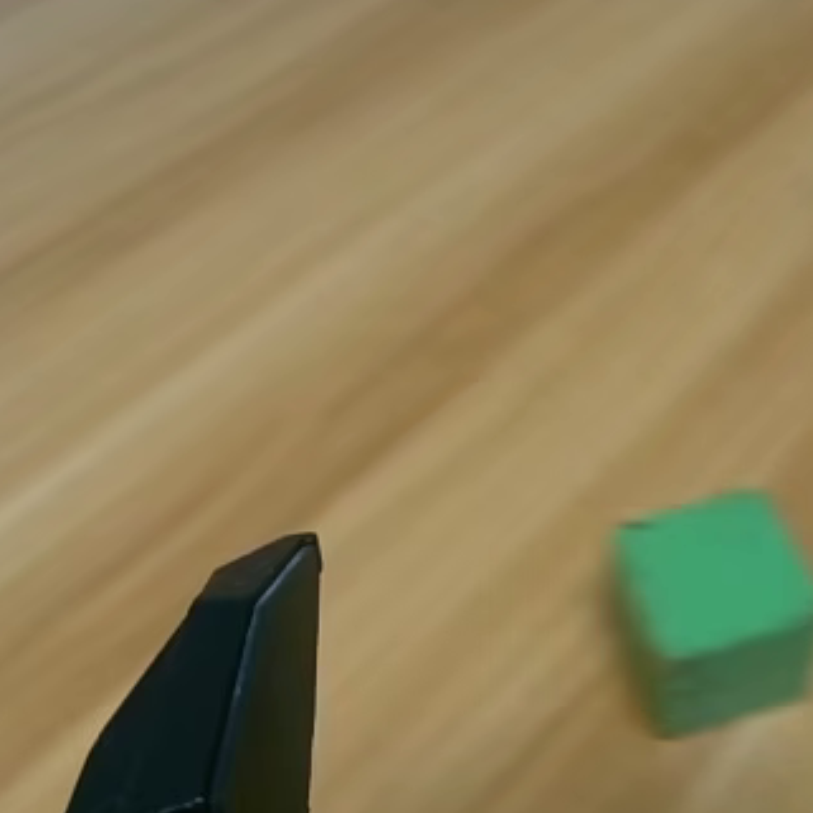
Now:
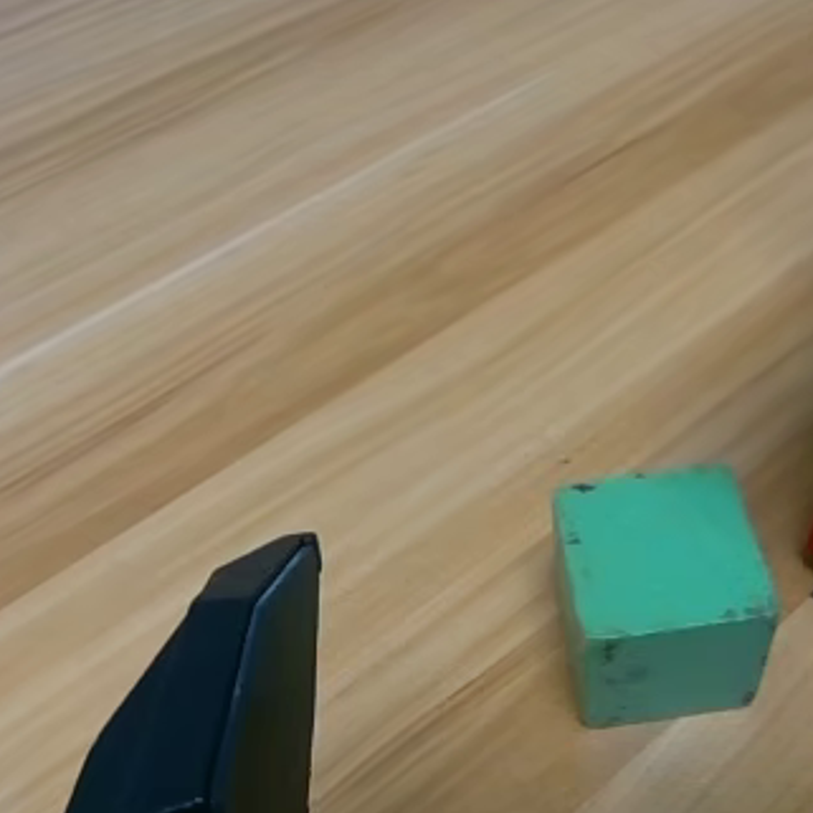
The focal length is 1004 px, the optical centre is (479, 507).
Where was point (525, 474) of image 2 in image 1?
[566, 515]
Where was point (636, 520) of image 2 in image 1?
[688, 547]
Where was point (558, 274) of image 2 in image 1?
[564, 325]
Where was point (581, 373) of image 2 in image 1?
[601, 415]
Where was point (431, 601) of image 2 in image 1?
[500, 642]
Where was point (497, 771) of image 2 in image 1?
[588, 790]
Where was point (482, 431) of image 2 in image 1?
[519, 480]
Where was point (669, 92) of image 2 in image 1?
[638, 143]
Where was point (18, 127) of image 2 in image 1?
[29, 239]
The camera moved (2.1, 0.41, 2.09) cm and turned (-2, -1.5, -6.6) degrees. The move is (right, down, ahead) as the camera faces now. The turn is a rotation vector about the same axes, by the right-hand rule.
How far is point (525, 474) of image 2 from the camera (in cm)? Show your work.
Same point in image 1: (566, 515)
Lens distortion: small
Without the rotation = (566, 515) rotated by (2, 1.5, 6.6) degrees = (593, 491)
Disparity in x = 593 − 525 = 68 px
Pixels from centre = 593 − 479 = 114 px
Depth = (focal length × move right − pixels from centre × move ahead) ÷ disparity = (1004 × 2.1 − 114 × 2.09) ÷ 68 = (2108.4 − 238.26) ÷ 68 = 1870.14 ÷ 68 = 27.5 cm
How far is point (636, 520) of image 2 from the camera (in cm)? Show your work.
Same point in image 1: (688, 547)
Lens distortion: small
Without the rotation = (688, 547) rotated by (2, 1.5, 6.6) degrees = (711, 538)
Disparity in x = 711 − 636 = 75 px
Pixels from centre = 711 − 479 = 232 px
Depth = (focal length × move right − pixels from centre × move ahead) ÷ disparity = (1004 × 2.1 − 232 × 2.09) ÷ 75 = (2108.4 − 484.88) ÷ 75 = 1623.52 ÷ 75 = 21.6 cm
